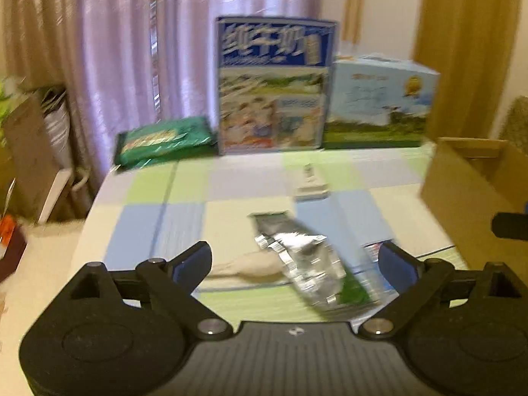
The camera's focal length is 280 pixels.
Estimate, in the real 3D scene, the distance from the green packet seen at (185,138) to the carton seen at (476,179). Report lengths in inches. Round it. about 20 inches
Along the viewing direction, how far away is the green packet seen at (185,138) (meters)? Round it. about 0.53 meters
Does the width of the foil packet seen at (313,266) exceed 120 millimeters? no
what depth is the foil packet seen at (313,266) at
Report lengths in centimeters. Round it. about 32 centimeters
